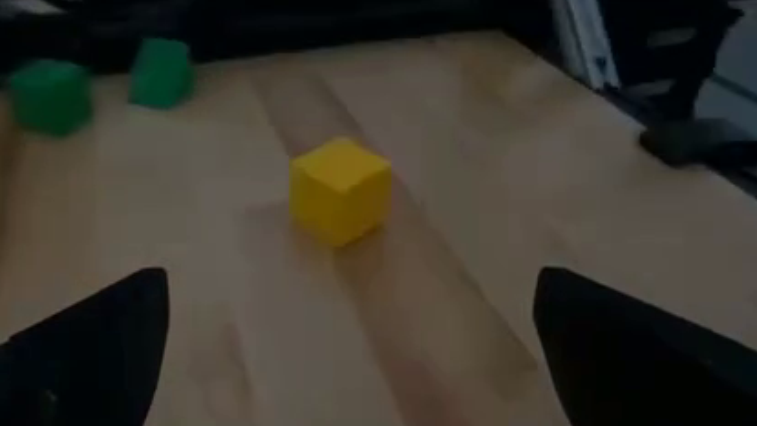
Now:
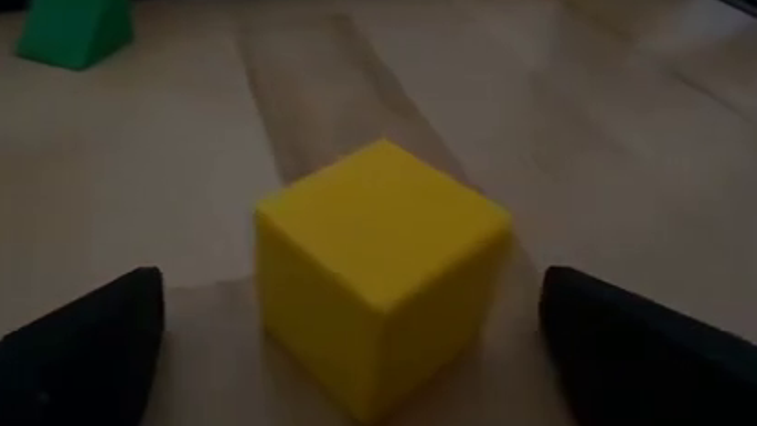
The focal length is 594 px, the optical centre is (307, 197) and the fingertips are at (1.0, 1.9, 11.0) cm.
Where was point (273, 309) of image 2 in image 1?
[297, 207]
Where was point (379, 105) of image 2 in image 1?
[338, 123]
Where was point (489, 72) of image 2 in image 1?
[402, 106]
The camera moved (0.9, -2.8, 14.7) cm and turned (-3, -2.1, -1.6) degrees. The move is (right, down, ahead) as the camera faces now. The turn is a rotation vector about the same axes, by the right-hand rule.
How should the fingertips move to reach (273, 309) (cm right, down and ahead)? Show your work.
Same point in image 1: (297, 207)
Lens distortion: small
Without the rotation = (297, 207) rotated by (3, 2.1, 1.6) degrees = (319, 176)
Parallax in y = 176 - 309 = -133 px
Pixels from centre = 176 - 197 = -21 px
Depth = (focal length × move down - pixels from centre × move ahead) / parallax = (594 × (-2.8) - (-21) × 14.7) / (-133) = (-1663.2 - (-308.7)) / (-133) = -1354.5 / (-133) = 10.2 cm
Right of the camera = (x - centre x) × depth / focal length = (273 - 307) × 10.2 / 594 = -0.6 cm
Down from the camera = (y - centre y) × depth / focal length = (309 - 197) × 10.2 / 594 = 1.9 cm
From the fingertips = (right, down, depth) - fingertips = (-0.6, 1.9, 10.2) - (1.0, 1.9, 11.0) = (-1.6, 0.0, -0.8) cm
If I closed now, would that point be between the fingertips? yes
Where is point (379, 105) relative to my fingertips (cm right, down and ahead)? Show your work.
Same point in image 1: (338, 123)
Lens distortion: small, but there's too little parallax to triangulate reliably
Depth ≈ 17.0 cm
Right of the camera = (x - centre x) × depth / focal length = (379 - 307) × 17.0 / 594 = 2.1 cm
Down from the camera = (y - centre y) × depth / focal length = (105 - 197) × 17.0 / 594 = -2.6 cm
From the fingertips = (right, down, depth) - fingertips = (2.1, -2.6, 17.0) - (1.0, 1.9, 11.0) = (1.1, -4.5, 6.0) cm
If I closed now, would that point be between the fingertips? no
